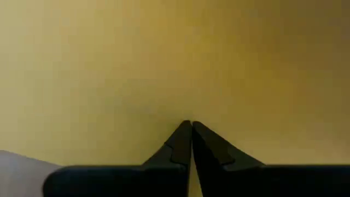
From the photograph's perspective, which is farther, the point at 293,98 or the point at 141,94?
the point at 293,98

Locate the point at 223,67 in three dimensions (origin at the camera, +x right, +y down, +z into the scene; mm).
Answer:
(32, -22, 119)

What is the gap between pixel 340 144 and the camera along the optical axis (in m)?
0.14

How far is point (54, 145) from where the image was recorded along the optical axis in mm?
80

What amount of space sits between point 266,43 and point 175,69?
0.244ft

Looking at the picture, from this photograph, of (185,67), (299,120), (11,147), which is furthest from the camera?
(299,120)

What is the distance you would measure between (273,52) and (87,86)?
0.421 feet

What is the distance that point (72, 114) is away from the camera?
0.280 feet

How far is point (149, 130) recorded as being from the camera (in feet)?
0.32

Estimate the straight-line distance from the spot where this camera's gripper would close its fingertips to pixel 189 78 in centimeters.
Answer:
3.3

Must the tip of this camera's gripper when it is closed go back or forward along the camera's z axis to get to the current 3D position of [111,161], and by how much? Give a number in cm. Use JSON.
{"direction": "back", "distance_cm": 2.2}

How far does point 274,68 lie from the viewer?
131 millimetres

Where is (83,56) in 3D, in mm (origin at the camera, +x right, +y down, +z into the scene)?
(-49, -23, 93)

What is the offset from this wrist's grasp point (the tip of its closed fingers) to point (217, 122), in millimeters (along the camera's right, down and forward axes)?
(16, -5, 3)

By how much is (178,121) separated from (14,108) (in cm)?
7.8

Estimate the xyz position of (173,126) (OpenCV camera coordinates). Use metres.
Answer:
(-0.002, 0.015, 0.102)

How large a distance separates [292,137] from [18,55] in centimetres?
17.5

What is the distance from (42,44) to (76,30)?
1.8 centimetres

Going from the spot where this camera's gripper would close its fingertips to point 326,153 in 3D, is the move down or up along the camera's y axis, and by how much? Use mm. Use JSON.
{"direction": "down", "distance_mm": 23}

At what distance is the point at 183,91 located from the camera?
0.356ft

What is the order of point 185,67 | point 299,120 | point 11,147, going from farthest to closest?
point 299,120
point 185,67
point 11,147

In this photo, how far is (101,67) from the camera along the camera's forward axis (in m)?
0.10

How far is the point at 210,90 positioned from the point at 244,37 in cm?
4.8

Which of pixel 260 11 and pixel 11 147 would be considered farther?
pixel 260 11

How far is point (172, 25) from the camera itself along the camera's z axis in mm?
112

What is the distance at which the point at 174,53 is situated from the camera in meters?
0.11

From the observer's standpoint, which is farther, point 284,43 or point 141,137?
point 284,43
